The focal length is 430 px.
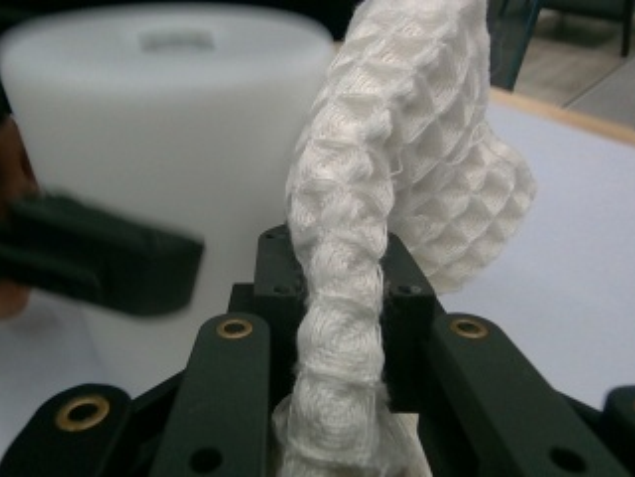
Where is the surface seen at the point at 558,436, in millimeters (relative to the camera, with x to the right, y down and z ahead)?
(29, 24, 53)

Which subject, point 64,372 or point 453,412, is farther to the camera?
point 64,372

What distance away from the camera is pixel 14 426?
0.547 ft

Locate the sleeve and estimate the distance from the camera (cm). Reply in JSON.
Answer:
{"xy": [387, 179], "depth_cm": 8.9}

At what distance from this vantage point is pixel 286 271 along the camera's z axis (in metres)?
0.088

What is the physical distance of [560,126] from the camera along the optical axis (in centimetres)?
39.3

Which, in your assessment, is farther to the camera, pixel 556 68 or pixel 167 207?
pixel 556 68

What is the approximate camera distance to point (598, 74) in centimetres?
247.6

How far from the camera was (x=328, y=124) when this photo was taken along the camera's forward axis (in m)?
0.088

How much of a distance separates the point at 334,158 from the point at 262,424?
0.168 feet

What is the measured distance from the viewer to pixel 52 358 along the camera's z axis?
0.191 meters

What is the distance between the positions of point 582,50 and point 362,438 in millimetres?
3405

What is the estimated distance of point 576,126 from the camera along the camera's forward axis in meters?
0.431

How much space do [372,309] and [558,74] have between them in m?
2.870

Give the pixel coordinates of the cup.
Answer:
(169,130)

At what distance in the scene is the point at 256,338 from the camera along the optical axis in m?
0.070

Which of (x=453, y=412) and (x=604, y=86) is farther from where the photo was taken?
(x=604, y=86)

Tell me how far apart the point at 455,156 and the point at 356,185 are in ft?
0.153

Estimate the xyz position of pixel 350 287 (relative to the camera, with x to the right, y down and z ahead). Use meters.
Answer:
(0.006, 0.009, 0.077)
